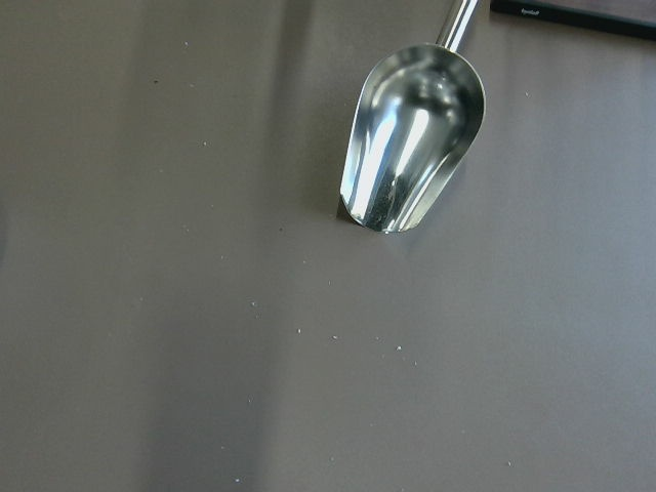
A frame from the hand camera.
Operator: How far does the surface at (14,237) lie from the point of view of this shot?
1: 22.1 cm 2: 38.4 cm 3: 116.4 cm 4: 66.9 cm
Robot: 2: 38.4 cm
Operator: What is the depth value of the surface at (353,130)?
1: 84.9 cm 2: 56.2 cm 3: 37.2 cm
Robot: 3: 37.2 cm
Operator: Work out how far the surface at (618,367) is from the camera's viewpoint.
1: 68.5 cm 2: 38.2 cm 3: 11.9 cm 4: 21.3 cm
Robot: 2: 38.2 cm
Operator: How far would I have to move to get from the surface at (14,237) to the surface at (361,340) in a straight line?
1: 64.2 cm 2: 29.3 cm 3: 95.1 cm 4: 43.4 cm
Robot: 2: 29.3 cm
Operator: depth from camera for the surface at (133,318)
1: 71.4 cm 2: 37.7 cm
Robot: 2: 37.7 cm
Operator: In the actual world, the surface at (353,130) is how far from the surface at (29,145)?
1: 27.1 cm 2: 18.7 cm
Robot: 1: 27.1 cm
